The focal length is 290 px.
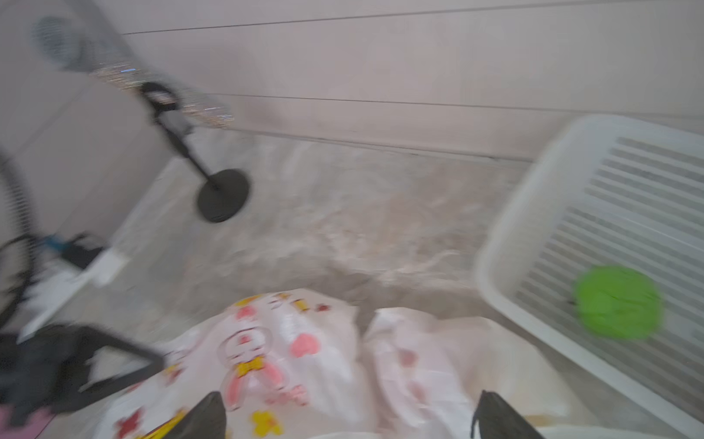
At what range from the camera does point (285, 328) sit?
0.312 meters

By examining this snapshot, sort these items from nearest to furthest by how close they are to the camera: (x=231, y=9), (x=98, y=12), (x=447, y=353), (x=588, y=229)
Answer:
(x=447, y=353), (x=588, y=229), (x=231, y=9), (x=98, y=12)

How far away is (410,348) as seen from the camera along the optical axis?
0.270 metres

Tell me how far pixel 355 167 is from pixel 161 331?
1.368 feet

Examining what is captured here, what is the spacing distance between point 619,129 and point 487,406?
15.55 inches

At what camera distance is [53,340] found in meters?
0.241

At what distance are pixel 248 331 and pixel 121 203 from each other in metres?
0.578

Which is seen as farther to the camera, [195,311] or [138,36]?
[138,36]

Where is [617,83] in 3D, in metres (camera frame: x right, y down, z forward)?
(0.320, -0.153, 0.354)

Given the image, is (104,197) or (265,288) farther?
(104,197)

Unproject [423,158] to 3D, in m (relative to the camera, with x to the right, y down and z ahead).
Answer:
(0.126, -0.098, 0.516)

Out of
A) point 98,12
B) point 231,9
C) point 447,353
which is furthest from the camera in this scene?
point 98,12

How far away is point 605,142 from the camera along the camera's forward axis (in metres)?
0.347

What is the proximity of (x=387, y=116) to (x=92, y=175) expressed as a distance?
24.92 inches

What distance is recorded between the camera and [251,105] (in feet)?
1.998

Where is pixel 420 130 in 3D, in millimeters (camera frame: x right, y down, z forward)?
(118, -141, 505)

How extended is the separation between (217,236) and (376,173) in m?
0.313

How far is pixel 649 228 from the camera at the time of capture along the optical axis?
360 millimetres

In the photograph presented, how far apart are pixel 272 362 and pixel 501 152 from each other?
44.6cm

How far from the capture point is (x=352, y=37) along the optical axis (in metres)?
0.422

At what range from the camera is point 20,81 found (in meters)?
0.519

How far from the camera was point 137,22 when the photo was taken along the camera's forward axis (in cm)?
54.2

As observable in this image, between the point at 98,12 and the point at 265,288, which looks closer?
the point at 265,288
